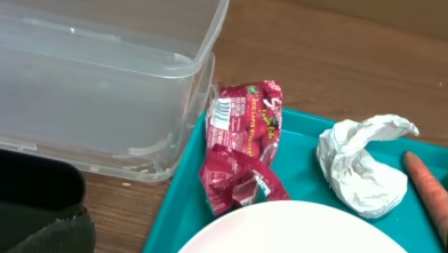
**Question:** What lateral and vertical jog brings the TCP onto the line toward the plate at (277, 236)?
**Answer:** right 0.4 cm, down 12.2 cm

